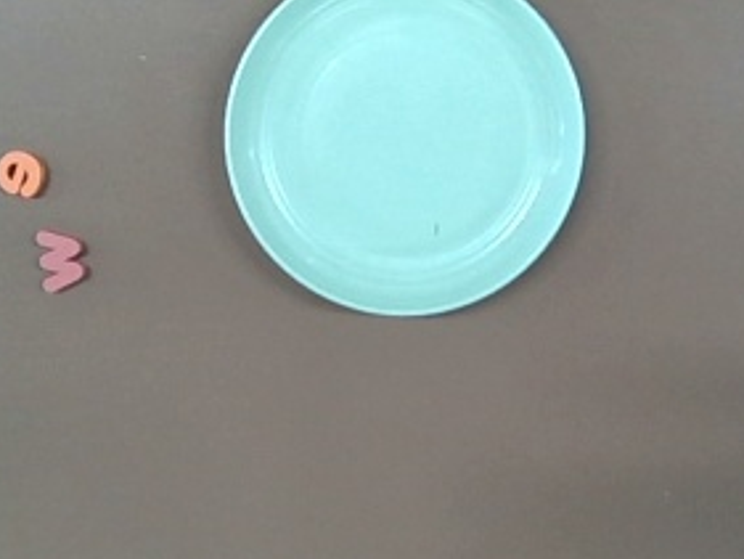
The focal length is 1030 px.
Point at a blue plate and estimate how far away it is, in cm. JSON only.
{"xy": [403, 125], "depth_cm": 58.6}
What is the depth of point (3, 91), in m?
0.586
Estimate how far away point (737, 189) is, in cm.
59.7
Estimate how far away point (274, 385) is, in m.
0.611
